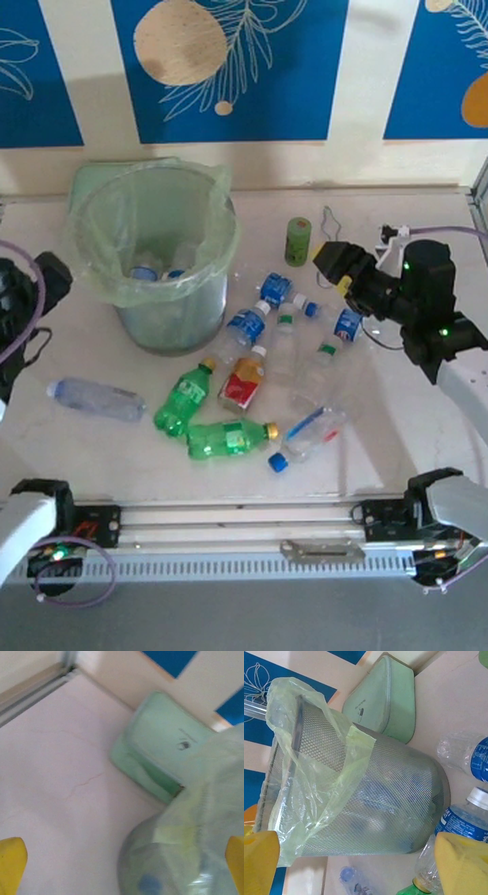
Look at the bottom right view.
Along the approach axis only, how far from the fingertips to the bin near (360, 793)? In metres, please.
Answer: Around 0.157 metres forward.
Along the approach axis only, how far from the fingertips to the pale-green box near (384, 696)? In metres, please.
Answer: Around 0.421 metres forward.
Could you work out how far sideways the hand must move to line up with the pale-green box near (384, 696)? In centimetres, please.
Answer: About 6.3 centimetres to the right, I think.
